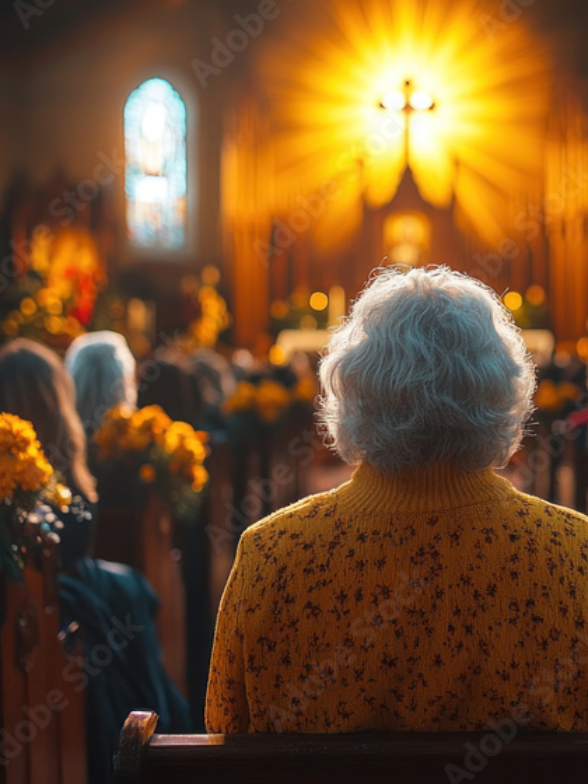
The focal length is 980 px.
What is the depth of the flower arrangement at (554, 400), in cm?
607.8
